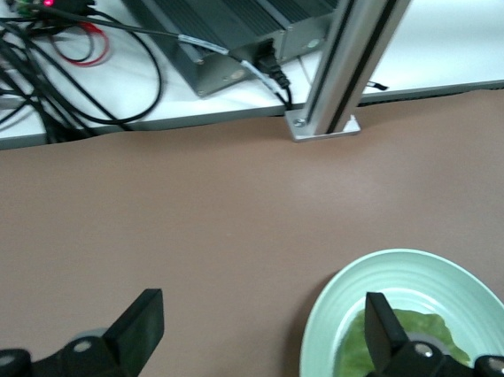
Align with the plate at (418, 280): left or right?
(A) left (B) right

(B)

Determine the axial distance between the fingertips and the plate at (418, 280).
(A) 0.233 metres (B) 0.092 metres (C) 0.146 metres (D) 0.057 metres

(C)

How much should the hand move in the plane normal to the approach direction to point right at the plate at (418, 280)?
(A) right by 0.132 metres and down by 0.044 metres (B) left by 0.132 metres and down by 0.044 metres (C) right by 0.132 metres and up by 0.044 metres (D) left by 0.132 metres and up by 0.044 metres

(A)

